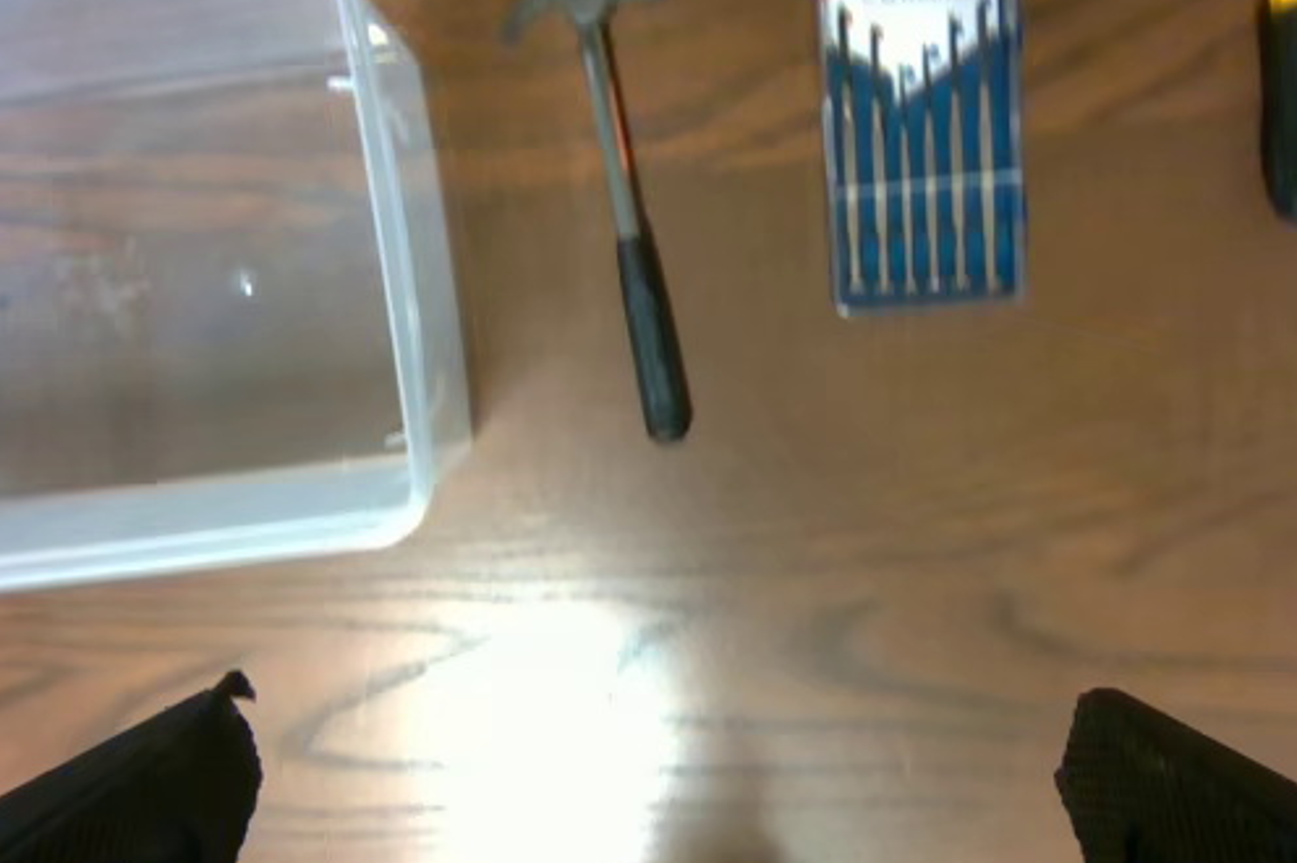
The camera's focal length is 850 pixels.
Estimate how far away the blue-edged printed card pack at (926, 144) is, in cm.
31.6
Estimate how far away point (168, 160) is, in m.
0.339
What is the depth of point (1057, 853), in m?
0.368
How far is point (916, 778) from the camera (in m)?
0.365
